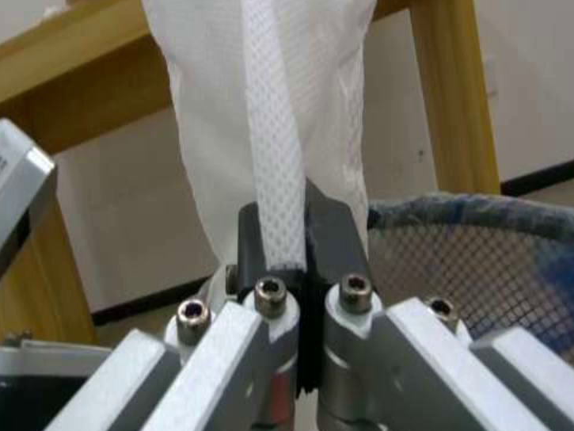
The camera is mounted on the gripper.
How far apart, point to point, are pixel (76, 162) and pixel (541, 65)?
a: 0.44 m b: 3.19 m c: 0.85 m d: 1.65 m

d

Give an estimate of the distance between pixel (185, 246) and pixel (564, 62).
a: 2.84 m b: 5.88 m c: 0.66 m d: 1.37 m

d

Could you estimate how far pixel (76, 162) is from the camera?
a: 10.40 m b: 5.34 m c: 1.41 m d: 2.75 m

c

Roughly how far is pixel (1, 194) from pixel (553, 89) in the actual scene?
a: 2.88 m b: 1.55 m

b

